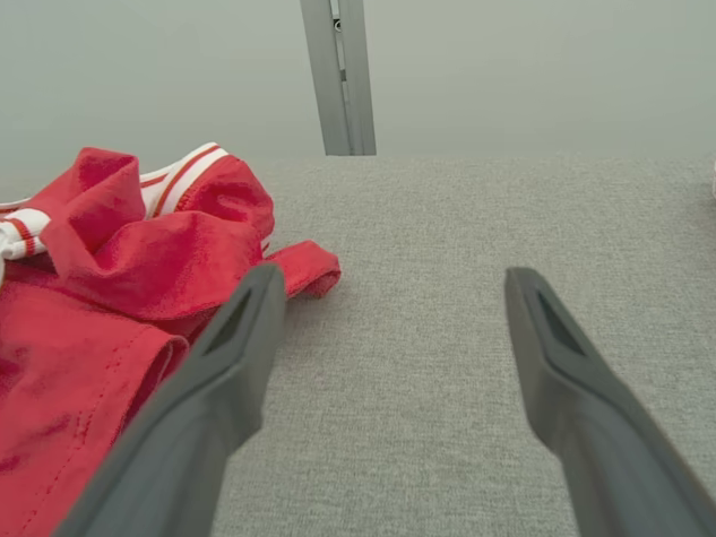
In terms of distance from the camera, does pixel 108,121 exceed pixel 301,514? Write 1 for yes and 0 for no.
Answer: 1
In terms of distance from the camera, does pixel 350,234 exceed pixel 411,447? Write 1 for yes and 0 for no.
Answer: 1
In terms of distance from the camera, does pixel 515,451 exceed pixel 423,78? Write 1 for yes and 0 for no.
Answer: 0
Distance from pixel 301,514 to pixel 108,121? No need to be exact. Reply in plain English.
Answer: Estimated: 78 cm.
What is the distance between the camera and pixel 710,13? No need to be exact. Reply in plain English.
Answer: Close to 62 cm.
